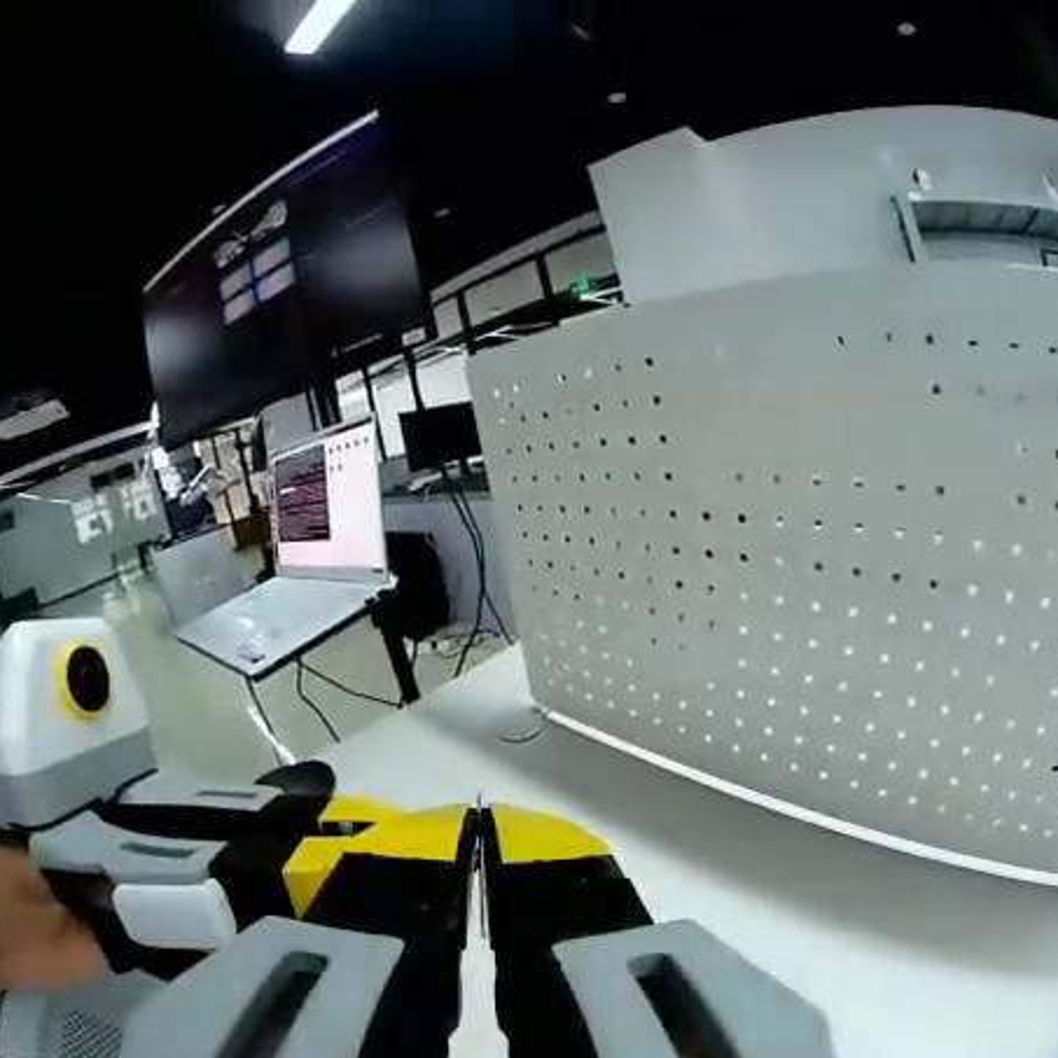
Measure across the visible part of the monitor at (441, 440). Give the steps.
Actual size ≈ 34.2 cm
Edge pixels: (434, 406), (446, 464)
Apparent size = √((446 − 434)² + (464 − 406)²) = 59 px
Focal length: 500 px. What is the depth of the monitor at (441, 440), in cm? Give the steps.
Distance = focal length × actual size / apparent size = 500 × 34.2 / 59 = 289.8 cm
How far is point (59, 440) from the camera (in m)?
4.192
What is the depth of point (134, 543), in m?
4.653
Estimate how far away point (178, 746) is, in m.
2.101
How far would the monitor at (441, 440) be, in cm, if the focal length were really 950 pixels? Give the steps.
Distance = focal length × actual size / apparent size = 950 × 34.2 / 59 = 550.7 cm
